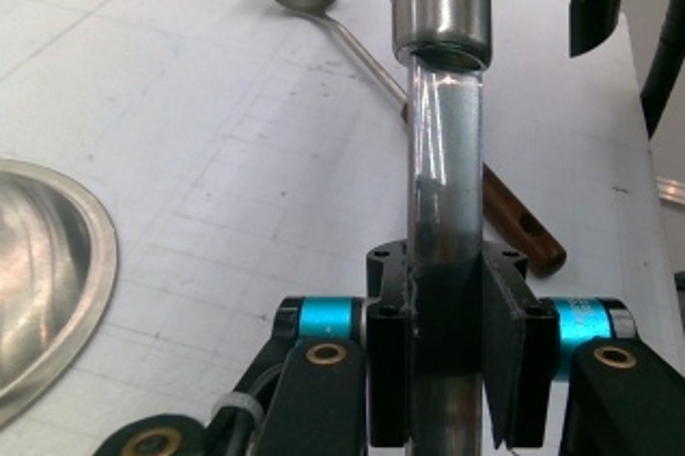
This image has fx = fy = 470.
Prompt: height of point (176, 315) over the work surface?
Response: ~0.000 metres.

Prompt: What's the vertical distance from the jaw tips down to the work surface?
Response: ~0.081 metres.

